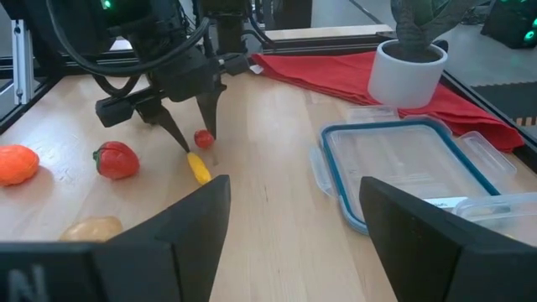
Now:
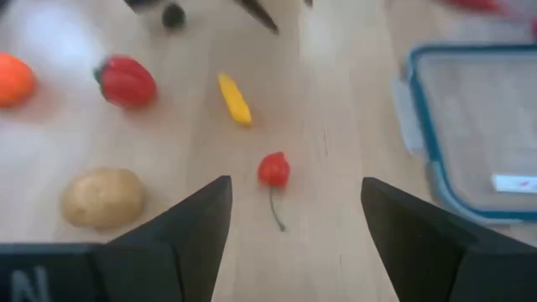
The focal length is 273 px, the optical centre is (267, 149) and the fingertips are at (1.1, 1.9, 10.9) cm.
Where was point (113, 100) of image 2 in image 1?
[106, 172]
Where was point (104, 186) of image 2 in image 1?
[95, 227]
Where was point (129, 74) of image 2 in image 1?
[121, 152]
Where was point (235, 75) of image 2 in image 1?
[199, 152]
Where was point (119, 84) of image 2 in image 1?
[113, 159]
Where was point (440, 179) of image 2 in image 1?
[345, 206]
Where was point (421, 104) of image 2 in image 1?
[330, 161]
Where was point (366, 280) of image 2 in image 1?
[298, 285]
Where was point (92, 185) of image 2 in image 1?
[84, 227]
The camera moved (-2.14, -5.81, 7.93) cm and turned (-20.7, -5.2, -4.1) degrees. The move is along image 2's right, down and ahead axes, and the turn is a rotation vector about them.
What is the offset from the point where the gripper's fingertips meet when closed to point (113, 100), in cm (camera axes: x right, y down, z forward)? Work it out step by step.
In image 1: (106, 172)
Lens distortion: small
Without the rotation = (106, 172) rotated by (20.7, 5.2, 4.1) degrees = (134, 62)
Disparity in y = 62 − 100 = -38 px
Pixels from centre = 62 − 149 = -87 px
Depth = (focal length × move down − pixels from centre × move ahead) / disparity = (273 × (-5.81) − (-87) × 7.93) / (-38) = (-1586.13 − (-689.91)) / (-38) = -896.22 / (-38) = 23.6 cm
Right of the camera = (x − centre x) × depth / focal length = (113 − 267) × 23.6 / 273 = -13.3 cm
Down from the camera = (y − centre y) × depth / focal length = (100 − 149) × 23.6 / 273 = -4.2 cm
From the fingertips = (right, down, depth) − fingertips = (-13.3, -4.2, 23.6) − (1.1, 1.9, 10.9) = (-14.4, -6.1, 12.7) cm
Would closing now pinch that exact spot? no
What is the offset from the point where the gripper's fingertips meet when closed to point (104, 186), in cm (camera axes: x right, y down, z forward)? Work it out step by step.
In image 1: (95, 227)
Lens distortion: small
Without the rotation = (95, 227) rotated by (20.7, 5.2, 4.1) degrees = (131, 114)
Disparity in y = 114 − 186 = -72 px
Pixels from centre = 114 − 149 = -35 px
Depth = (focal length × move down − pixels from centre × move ahead) / disparity = (273 × (-5.81) − (-35) × 7.93) / (-72) = (-1586.13 − (-277.55)) / (-72) = -1308.58 / (-72) = 18.2 cm
Right of the camera = (x − centre x) × depth / focal length = (104 − 267) × 18.2 / 273 = -10.9 cm
Down from the camera = (y − centre y) × depth / focal length = (186 − 149) × 18.2 / 273 = 2.5 cm
From the fingertips = (right, down, depth) − fingertips = (-10.9, 2.5, 18.2) − (1.1, 1.9, 10.9) = (-12.0, 0.6, 7.3) cm
Would closing now pinch that exact spot? no
